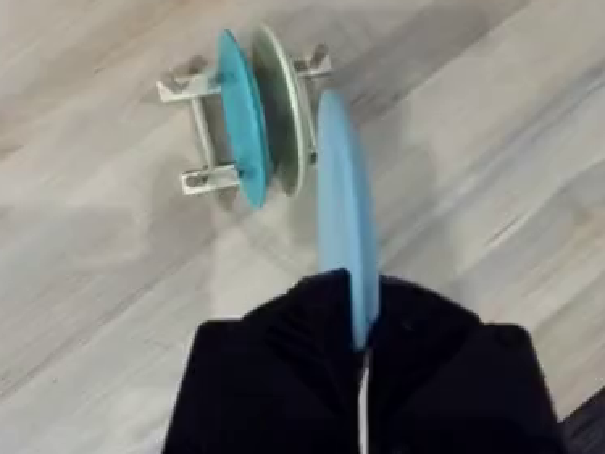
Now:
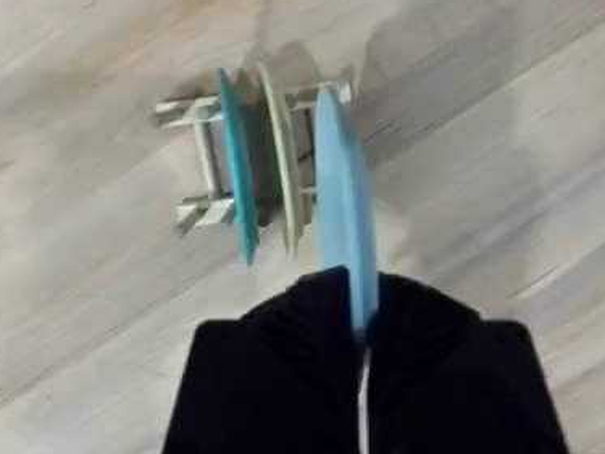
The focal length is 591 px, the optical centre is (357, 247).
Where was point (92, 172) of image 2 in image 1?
[96, 151]
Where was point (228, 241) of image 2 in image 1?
[226, 209]
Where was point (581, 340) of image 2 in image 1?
[552, 279]
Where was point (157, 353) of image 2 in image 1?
[163, 325]
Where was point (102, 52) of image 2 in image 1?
[104, 41]
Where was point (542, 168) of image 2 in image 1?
[500, 125]
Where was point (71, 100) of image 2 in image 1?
[75, 86]
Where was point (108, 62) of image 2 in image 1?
[110, 49]
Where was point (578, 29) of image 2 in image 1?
[515, 5]
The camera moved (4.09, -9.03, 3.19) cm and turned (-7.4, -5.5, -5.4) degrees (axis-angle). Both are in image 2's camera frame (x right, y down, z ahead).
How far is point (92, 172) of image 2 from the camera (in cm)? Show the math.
Same point in image 1: (96, 151)
Lens distortion: small
Without the rotation = (96, 151) rotated by (7.4, 5.5, 5.4) degrees = (168, 54)
Parallax in y = 54 − 172 = -118 px
Pixels from centre = 54 − 247 = -193 px
Depth = (focal length × move down − pixels from centre × move ahead) ÷ parallax = (591 × (-9.03) − (-193) × 3.19) ÷ (-118) = (-5336.73 − (-615.67)) ÷ (-118) = -4721.06 ÷ (-118) = 40.0 cm
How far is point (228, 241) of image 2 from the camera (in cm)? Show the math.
Same point in image 1: (226, 209)
Lens distortion: small
Without the rotation = (226, 209) rotated by (7.4, 5.5, 5.4) degrees = (290, 123)
Parallax in y = 123 − 241 = -118 px
Pixels from centre = 123 − 247 = -124 px
Depth = (focal length × move down − pixels from centre × move ahead) ÷ parallax = (591 × (-9.03) − (-124) × 3.19) ÷ (-118) = (-5336.73 − (-395.56)) ÷ (-118) = -4941.17 ÷ (-118) = 41.9 cm
